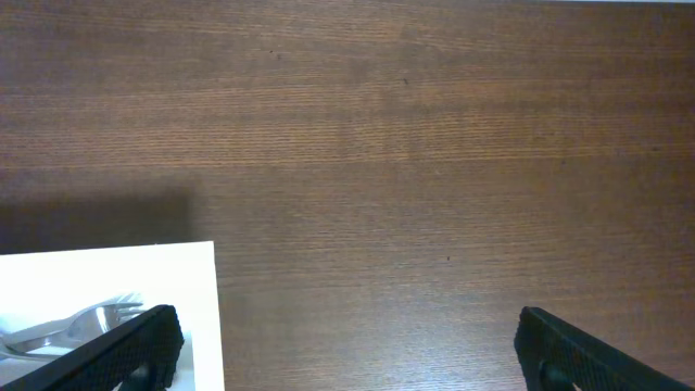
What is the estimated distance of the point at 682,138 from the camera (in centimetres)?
33.4

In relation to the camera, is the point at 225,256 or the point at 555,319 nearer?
the point at 555,319

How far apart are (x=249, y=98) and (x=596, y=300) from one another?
35.5 centimetres

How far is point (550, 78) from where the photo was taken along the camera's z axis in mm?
324

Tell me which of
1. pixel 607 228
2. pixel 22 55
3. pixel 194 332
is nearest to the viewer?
pixel 194 332

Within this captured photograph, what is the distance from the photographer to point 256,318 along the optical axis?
0.938 ft

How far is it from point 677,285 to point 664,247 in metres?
0.036

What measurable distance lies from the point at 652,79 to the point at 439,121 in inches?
8.56

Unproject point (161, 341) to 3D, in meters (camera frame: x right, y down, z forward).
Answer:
(-0.045, 0.036, 0.086)

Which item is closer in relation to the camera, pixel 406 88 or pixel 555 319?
pixel 555 319

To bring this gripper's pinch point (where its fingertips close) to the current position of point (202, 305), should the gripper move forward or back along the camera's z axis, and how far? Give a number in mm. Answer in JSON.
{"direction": "forward", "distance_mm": 140}

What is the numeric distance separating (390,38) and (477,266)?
0.215m

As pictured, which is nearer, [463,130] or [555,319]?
[555,319]

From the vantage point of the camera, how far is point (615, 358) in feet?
0.211

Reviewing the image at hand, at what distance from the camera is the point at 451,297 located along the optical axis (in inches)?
11.90

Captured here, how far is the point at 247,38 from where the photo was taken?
30.0cm

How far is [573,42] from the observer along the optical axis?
329mm

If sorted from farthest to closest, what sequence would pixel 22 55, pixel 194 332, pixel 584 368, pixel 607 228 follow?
pixel 607 228, pixel 22 55, pixel 194 332, pixel 584 368

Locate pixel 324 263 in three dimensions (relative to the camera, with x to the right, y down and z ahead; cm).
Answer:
(-1.7, 5.8, 29.4)

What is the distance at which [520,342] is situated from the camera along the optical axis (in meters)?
0.093

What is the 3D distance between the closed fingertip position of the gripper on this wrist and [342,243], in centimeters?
20.2

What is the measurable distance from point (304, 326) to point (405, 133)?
18.4 centimetres

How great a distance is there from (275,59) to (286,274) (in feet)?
0.597

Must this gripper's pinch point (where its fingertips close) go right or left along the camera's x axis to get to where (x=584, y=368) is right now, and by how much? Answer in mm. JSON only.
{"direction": "right", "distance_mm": 47}

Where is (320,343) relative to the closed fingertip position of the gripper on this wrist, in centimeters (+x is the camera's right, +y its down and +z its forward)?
(-1.9, 8.8, 19.5)

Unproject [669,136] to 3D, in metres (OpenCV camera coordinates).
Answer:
(0.310, -0.055, 0.333)

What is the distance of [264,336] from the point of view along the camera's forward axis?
285 millimetres
